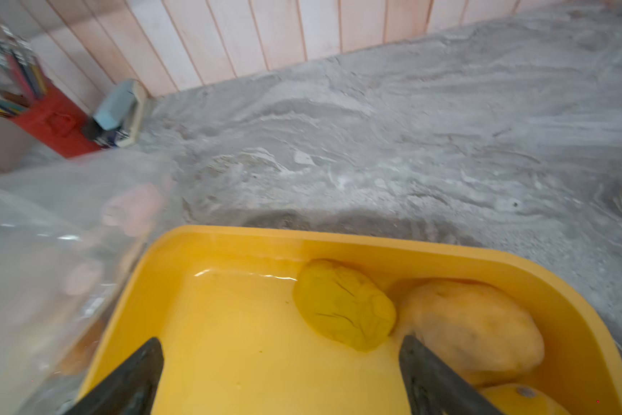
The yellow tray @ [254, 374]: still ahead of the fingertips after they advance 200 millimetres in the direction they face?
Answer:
No.
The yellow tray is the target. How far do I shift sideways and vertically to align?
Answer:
Left by 29 millimetres; down by 149 millimetres.
